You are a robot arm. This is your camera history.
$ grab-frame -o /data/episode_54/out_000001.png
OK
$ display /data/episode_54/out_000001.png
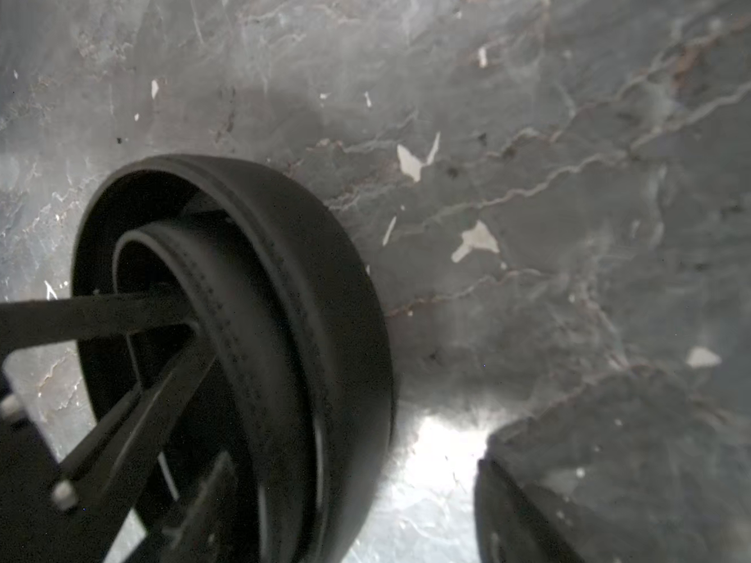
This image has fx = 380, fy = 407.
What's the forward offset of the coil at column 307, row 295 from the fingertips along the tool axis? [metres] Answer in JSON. {"result_m": 0.012}
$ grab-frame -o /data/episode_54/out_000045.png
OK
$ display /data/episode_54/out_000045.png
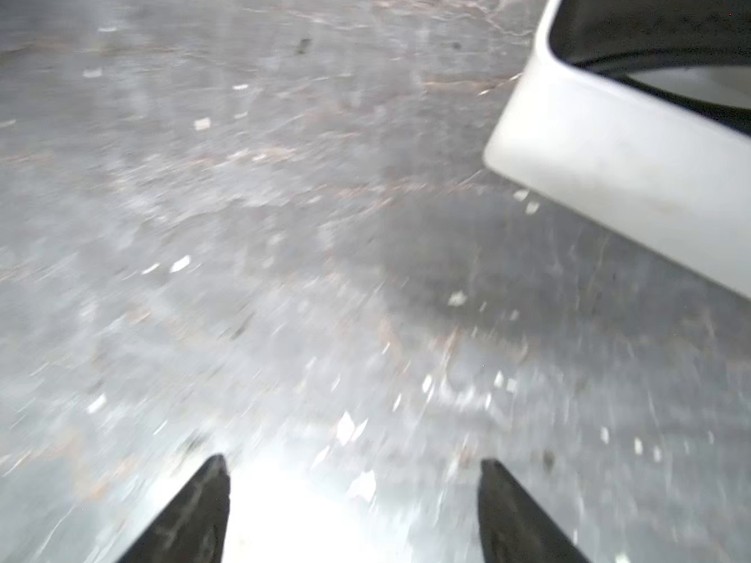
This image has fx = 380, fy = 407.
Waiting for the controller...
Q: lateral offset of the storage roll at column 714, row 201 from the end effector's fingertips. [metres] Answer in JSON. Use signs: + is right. {"right_m": 0.106}
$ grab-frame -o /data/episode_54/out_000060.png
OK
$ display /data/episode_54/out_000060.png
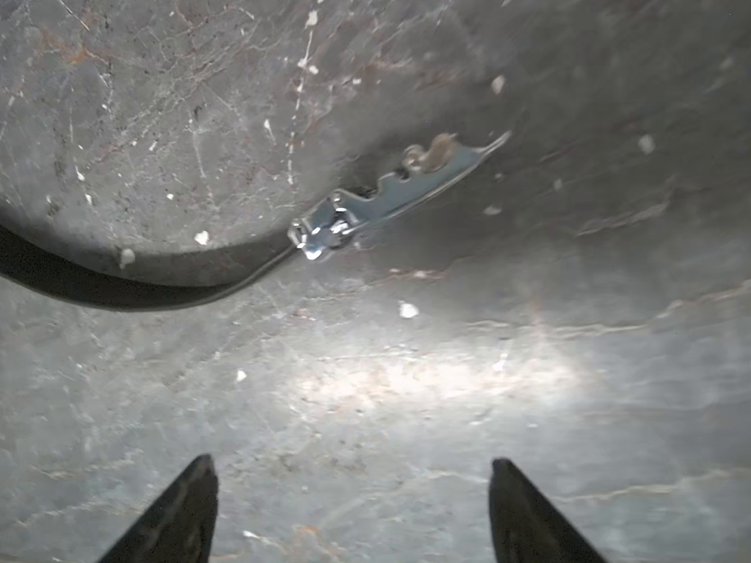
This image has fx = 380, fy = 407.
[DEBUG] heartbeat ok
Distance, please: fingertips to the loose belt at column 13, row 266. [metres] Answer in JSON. {"result_m": 0.251}
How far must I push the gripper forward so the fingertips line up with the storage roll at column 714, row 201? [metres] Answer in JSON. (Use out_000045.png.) {"result_m": 0.048}
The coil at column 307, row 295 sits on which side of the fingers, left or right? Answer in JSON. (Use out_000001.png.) {"result": "left"}
